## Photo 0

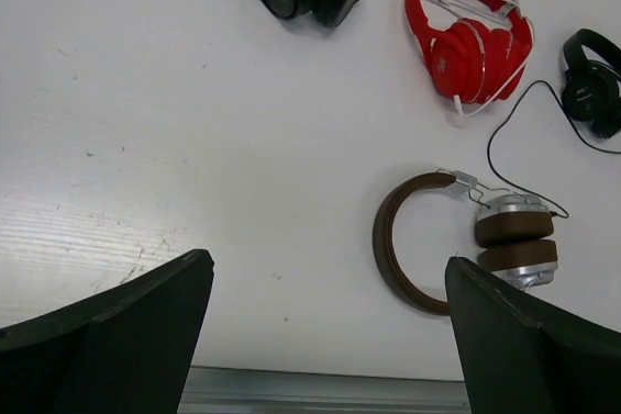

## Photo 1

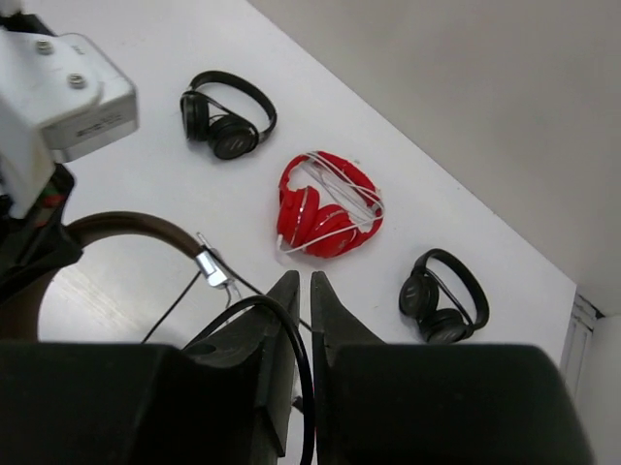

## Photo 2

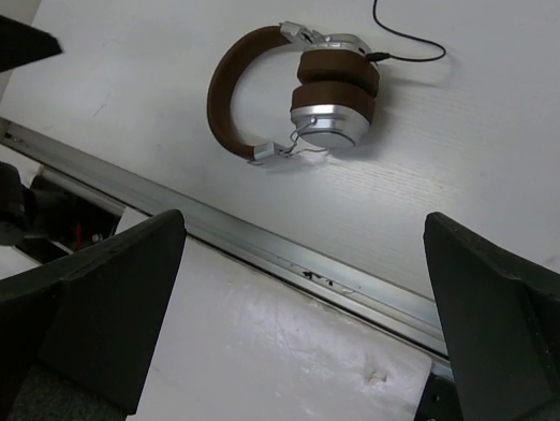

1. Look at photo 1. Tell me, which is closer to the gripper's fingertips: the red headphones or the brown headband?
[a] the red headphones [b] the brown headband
[b]
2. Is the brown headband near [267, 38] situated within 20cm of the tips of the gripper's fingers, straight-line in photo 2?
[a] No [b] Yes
[a]
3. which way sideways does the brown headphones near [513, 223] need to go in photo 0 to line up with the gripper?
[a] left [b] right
[a]
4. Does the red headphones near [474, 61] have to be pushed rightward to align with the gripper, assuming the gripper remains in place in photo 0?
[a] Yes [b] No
[b]
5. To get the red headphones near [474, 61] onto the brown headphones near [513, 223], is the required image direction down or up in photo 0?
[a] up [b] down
[b]
